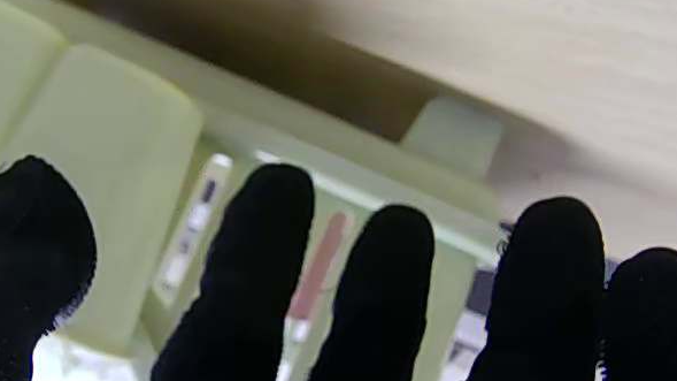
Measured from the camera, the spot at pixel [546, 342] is 11.0 centimeters away.
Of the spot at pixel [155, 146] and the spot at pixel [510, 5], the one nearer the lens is the spot at pixel [510, 5].
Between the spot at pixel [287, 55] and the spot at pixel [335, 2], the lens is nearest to the spot at pixel [335, 2].
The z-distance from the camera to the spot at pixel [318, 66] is 34.8 centimeters.
